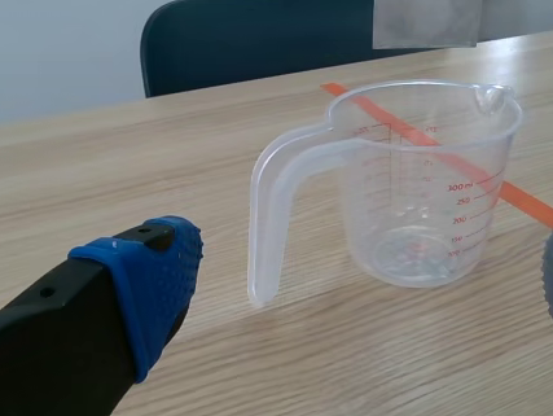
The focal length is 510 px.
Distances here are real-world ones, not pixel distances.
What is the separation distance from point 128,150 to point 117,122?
8.2cm

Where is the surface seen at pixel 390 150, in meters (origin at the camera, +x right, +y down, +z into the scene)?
(0.048, -0.024, 0.212)

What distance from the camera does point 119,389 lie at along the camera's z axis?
96mm

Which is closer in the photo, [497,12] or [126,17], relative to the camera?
[126,17]

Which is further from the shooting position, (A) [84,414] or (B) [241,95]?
(B) [241,95]

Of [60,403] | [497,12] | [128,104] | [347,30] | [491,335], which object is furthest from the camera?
[497,12]

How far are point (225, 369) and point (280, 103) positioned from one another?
375mm

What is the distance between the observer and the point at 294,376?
21.9 centimetres

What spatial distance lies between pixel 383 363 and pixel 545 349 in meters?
0.075

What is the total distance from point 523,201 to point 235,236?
0.195 m

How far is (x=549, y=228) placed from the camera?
0.993 ft

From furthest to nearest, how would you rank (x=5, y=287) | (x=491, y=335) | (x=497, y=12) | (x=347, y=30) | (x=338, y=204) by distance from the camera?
(x=497, y=12) > (x=347, y=30) > (x=338, y=204) > (x=5, y=287) > (x=491, y=335)

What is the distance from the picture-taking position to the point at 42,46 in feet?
4.158

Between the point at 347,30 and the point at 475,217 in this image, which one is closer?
the point at 475,217

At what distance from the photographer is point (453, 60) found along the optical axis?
0.665 meters

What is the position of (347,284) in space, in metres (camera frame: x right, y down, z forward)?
(0.039, 0.042, 0.272)

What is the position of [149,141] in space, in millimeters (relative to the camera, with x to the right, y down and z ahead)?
(-113, -59, 478)

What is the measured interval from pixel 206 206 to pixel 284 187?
0.143 meters

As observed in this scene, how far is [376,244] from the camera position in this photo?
255mm

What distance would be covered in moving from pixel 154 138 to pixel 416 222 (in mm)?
313

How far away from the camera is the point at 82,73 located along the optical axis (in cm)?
131.8

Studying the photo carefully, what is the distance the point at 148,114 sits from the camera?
54.5 cm

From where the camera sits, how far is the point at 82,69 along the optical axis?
4.311 ft
